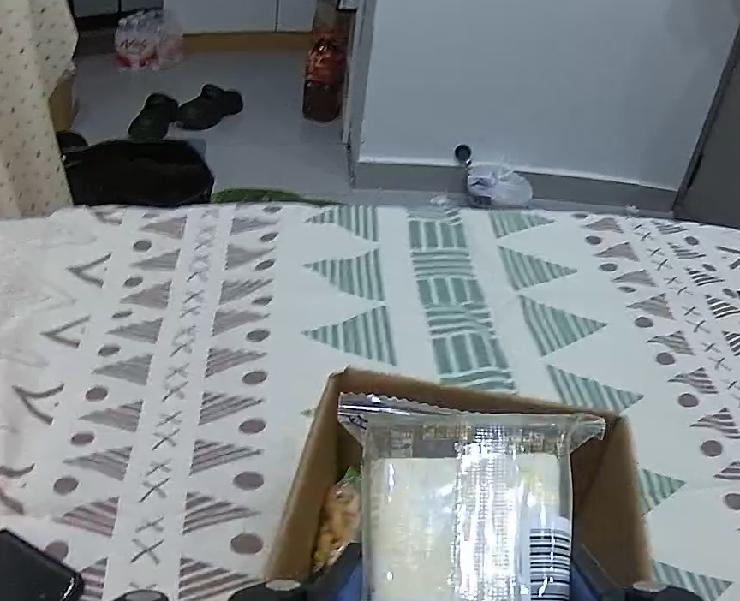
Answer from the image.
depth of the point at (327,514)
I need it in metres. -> Approx. 0.307 metres.
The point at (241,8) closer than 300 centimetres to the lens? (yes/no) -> Yes.
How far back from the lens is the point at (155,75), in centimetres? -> Approx. 229.7 centimetres.
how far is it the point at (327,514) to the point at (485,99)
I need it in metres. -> Approx. 1.423 metres.
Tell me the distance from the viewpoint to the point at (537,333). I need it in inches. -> Approx. 20.2 inches.
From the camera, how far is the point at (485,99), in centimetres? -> Approx. 155.0 centimetres.
